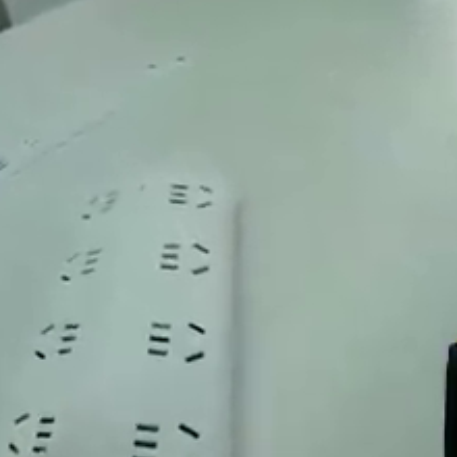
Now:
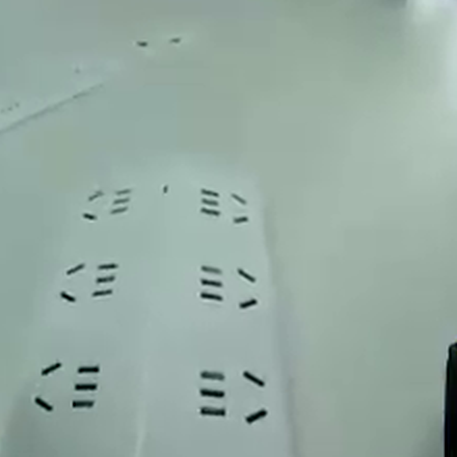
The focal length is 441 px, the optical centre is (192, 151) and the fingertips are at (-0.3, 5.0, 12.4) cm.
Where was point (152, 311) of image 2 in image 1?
[120, 282]
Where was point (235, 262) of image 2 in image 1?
[193, 238]
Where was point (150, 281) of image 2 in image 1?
[122, 259]
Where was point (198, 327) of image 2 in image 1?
[155, 290]
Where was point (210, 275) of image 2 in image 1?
[170, 250]
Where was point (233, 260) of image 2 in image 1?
[191, 237]
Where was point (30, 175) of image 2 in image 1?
[51, 193]
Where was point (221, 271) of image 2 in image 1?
[179, 246]
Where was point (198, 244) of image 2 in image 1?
[164, 227]
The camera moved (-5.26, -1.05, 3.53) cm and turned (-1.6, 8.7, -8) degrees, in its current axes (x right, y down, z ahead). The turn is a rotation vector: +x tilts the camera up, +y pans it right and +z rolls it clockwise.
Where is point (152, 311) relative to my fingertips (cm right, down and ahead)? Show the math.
Same point in image 1: (120, 282)
Lens distortion: small
Without the rotation = (120, 282) rotated by (1.6, -8.7, 8) degrees = (32, 257)
Shift in x = 32 - 152 = -120 px
Pixels from centre = 32 - 192 = -160 px
Depth = (focal length × move right - pixels from centre × move ahead) / shift = (441 × (-5.26) - (-160) × 3.53) / (-120) = (-2319.66 - (-564.8)) / (-120) = -1754.86 / (-120) = 14.6 cm
Right of the camera ≈ -1.4 cm
Down from the camera ≈ 5.6 cm
Offset = (right, down, depth) - fingertips = (-1.4, 5.6, 14.6) - (-0.3, 5.0, 12.4) = (-1.1, 0.6, 2.2) cm
Between the fingers? no
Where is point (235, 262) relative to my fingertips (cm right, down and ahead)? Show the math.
Same point in image 1: (193, 238)
Lens distortion: small
Without the rotation = (193, 238) rotated by (1.6, -8.7, 8) degrees = (114, 221)
Shift in x = 114 - 235 = -121 px
Pixels from centre = 114 - 192 = -78 px
Depth = (focal length × move right - pixels from centre × move ahead) / shift = (441 × (-5.26) - (-78) × 3.53) / (-121) = (-2319.66 - (-275.34)) / (-121) = -2044.32 / (-121) = 16.9 cm
Right of the camera ≈ 1.7 cm
Down from the camera ≈ 4.4 cm
Offset = (right, down, depth) - fingertips = (1.7, 4.4, 16.9) - (-0.3, 5.0, 12.4) = (2.0, -0.6, 4.5) cm
Between the fingers? no
